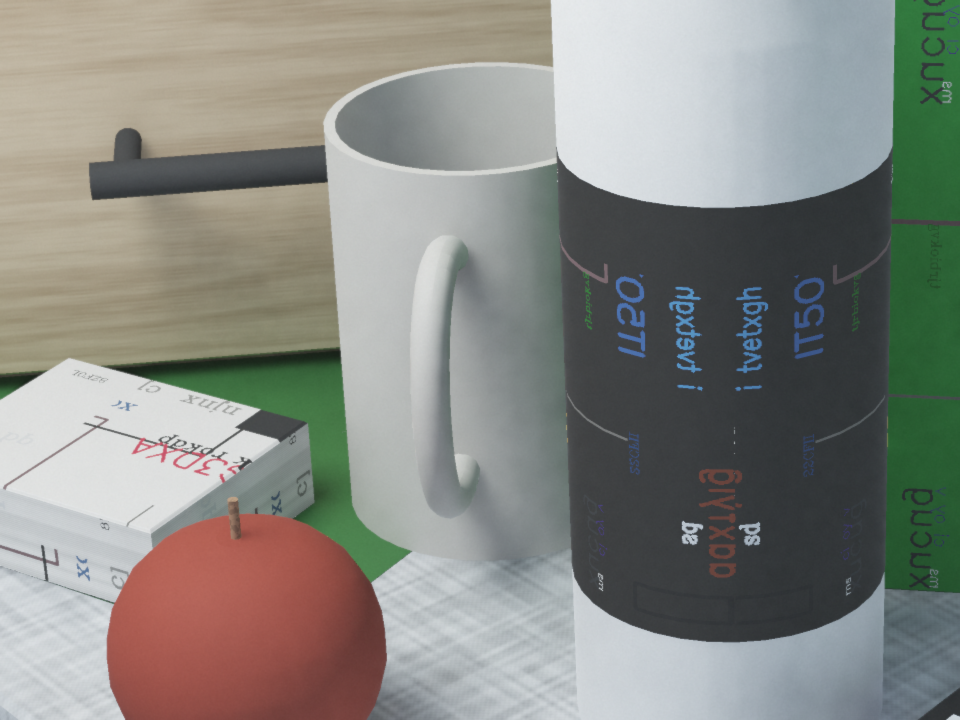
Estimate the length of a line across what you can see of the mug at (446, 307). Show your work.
Physical span ~ 13.7 cm
Endpoints: (437, 66), (456, 558)
Apparent span = sqrt((456 - 437)**2 + (558 - 66)**2) = 492 px
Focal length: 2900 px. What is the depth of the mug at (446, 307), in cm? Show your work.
Distance = focal length * physical span / apparent span = 2900 * 13.7 / 492 = 80.8 cm
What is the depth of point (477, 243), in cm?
74.9
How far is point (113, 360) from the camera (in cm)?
89.4
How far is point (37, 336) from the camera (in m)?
0.888
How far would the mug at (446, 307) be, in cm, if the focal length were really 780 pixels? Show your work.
Distance = focal length * physical span / apparent span = 780 * 13.7 / 492 = 21.7 cm
